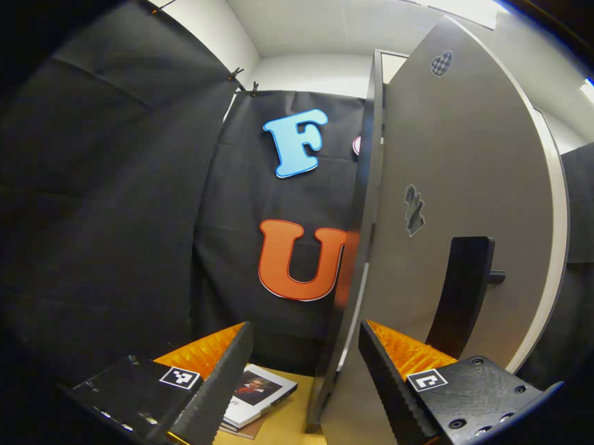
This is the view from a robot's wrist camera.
Question: Estimate the true distance between the spot at pixel (351, 160) and the spot at pixel (345, 163).
Answer: 2.8 cm

Question: How far does the camera sit from the spot at pixel (351, 160)?
Answer: 83.9 cm

Question: What distance separates the spot at pixel (194, 335) from the spot at pixel (315, 246)?
Answer: 64.7 cm

Question: how far away is the spot at pixel (227, 318) from the spot at pixel (227, 212)
Answer: 45.3 cm

Question: Please report the distance between the lens and the spot at pixel (345, 163).
Answer: 83.9 cm

Question: How far off is the spot at pixel (227, 318) from whoever took this picture?
Answer: 74.6 cm

